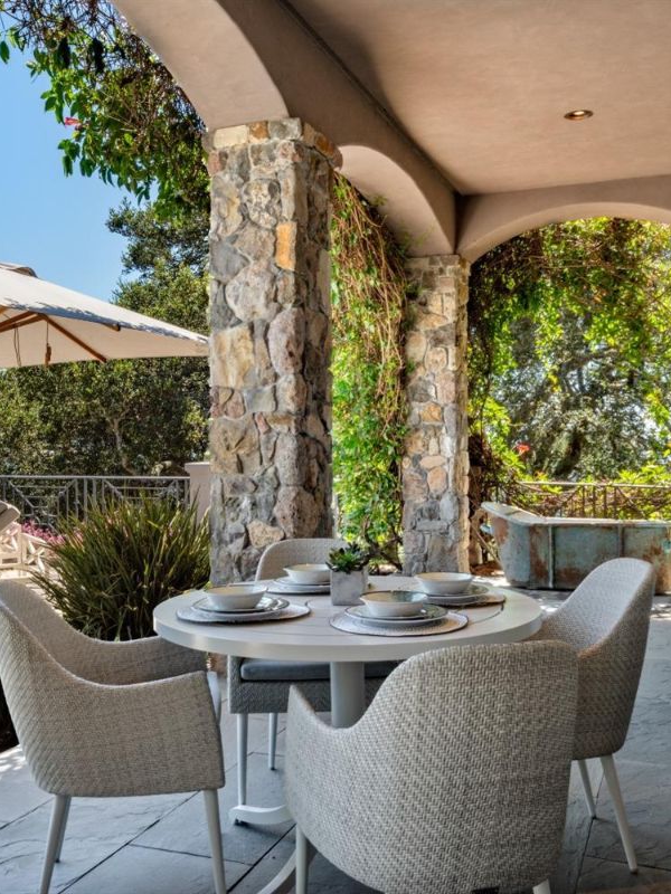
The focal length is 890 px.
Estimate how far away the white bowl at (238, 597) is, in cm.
219.1
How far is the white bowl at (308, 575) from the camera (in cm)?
258.4
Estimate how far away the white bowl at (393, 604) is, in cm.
203.7
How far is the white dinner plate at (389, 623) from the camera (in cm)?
203.3
